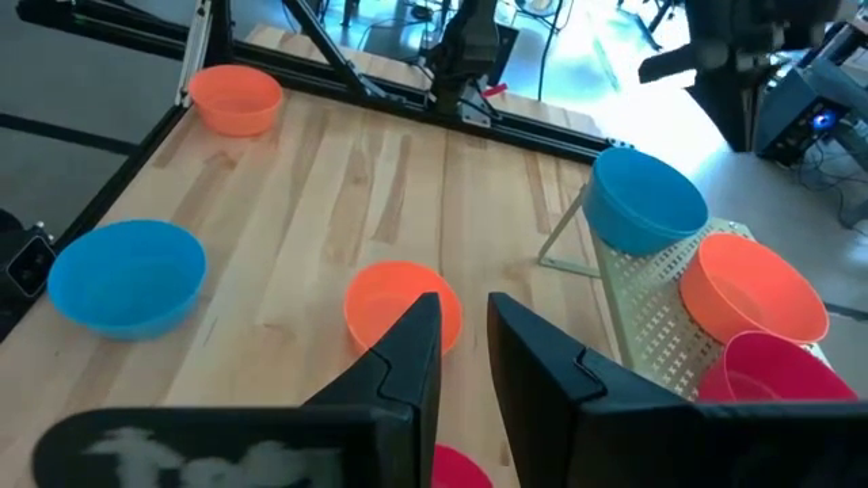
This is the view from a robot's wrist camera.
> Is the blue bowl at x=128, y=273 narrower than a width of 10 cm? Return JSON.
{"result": false}
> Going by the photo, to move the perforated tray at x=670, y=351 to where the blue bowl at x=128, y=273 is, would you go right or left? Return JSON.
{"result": "left"}
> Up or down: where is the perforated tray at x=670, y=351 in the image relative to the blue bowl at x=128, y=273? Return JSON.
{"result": "down"}
